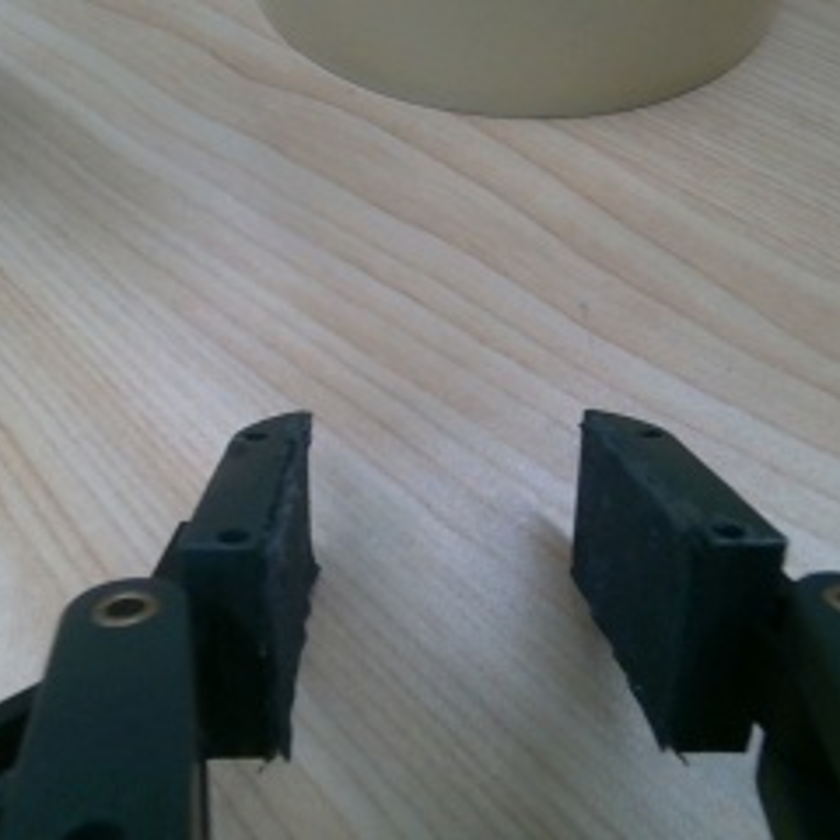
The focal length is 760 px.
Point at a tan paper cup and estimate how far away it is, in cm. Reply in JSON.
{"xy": [477, 57], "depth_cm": 15.1}
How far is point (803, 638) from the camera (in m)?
0.061
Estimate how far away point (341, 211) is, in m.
0.147
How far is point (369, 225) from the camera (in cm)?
14.5
